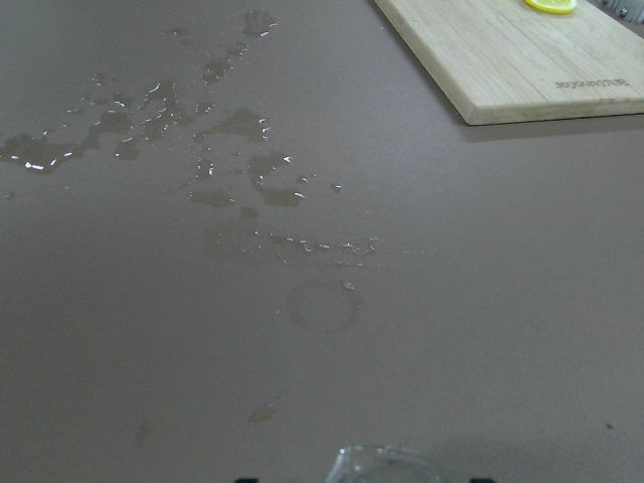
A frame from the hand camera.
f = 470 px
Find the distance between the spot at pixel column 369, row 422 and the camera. about 20.0 cm
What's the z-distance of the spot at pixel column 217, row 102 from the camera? about 35.6 cm
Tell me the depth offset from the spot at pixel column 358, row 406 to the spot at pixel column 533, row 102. about 15.6 cm
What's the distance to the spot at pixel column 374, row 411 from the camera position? about 20.3 cm
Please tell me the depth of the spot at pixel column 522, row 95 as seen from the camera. about 36.6 cm
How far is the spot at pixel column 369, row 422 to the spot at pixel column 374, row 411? about 0.6 cm
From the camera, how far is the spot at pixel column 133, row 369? about 20.6 cm
